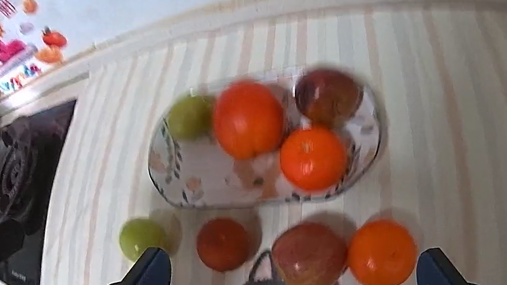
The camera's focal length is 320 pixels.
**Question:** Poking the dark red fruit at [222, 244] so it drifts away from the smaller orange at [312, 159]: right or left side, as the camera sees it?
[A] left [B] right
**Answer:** B

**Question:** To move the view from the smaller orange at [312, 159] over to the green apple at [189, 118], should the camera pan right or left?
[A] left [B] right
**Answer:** A

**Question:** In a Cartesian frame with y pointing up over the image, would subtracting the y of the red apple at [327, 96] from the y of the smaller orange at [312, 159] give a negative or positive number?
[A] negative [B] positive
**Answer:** A

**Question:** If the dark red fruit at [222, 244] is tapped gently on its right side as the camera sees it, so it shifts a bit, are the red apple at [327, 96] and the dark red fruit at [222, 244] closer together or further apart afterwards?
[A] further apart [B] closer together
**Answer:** A

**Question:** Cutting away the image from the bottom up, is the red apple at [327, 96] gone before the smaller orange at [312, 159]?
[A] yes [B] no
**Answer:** B

